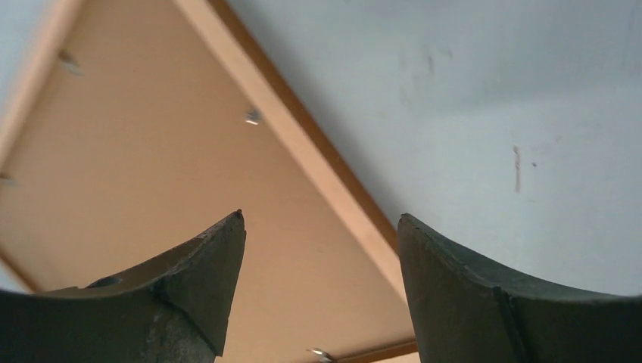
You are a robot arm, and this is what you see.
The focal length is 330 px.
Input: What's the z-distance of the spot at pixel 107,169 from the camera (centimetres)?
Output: approx. 28.3cm
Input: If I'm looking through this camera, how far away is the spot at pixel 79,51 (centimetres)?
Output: approx. 24.1cm
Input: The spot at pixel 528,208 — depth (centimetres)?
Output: approx. 17.6cm
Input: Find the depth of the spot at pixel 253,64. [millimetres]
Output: approx. 198mm
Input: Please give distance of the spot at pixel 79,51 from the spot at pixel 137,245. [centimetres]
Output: approx. 17.4cm
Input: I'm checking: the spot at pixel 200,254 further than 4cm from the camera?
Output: yes
